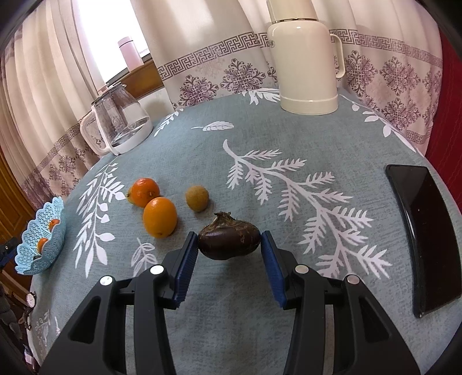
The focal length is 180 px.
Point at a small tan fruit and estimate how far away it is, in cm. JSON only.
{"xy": [197, 198], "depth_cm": 18.1}
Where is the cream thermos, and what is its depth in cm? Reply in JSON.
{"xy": [306, 58], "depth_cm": 21.3}
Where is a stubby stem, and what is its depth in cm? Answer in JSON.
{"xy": [223, 217], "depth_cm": 11.7}
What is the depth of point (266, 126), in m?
0.28
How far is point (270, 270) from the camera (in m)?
0.09
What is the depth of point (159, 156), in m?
0.32
